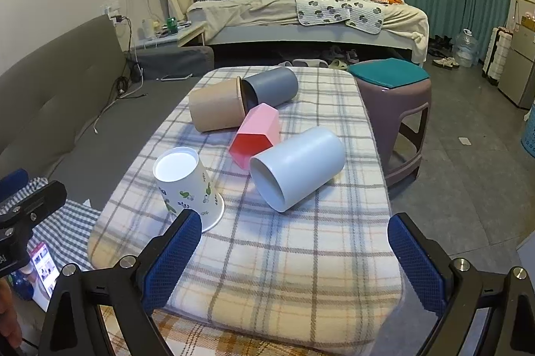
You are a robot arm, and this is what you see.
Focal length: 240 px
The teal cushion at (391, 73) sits 72 cm from the camera.
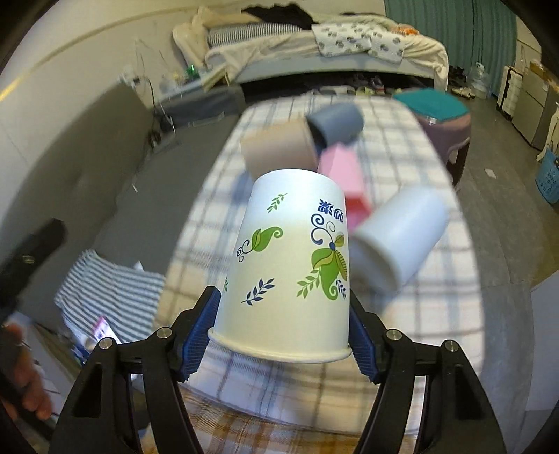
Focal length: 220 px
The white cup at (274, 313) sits 8 cm from the camera.
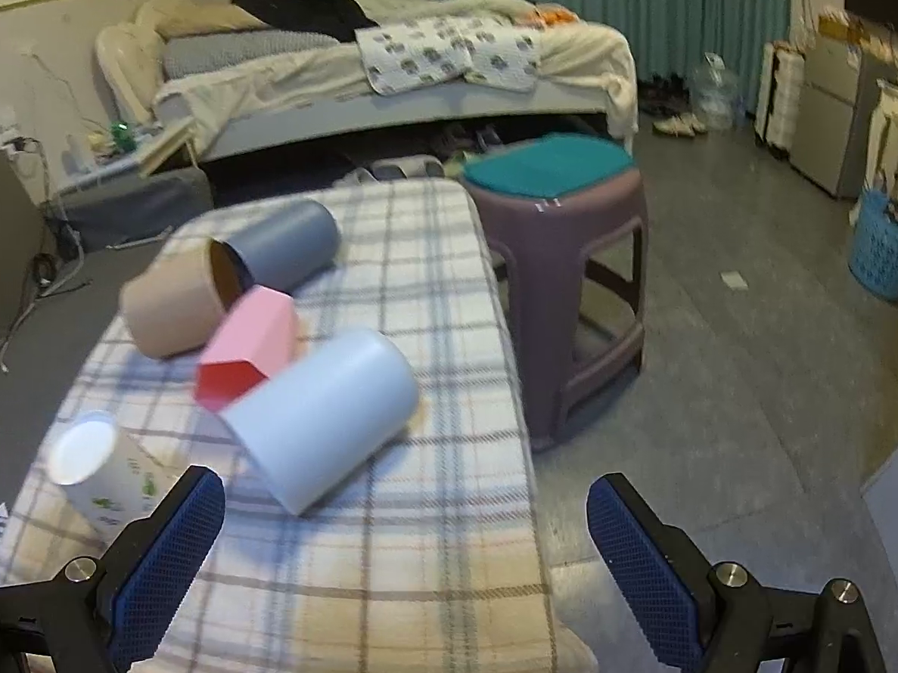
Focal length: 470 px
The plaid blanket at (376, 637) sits 20 cm from the camera.
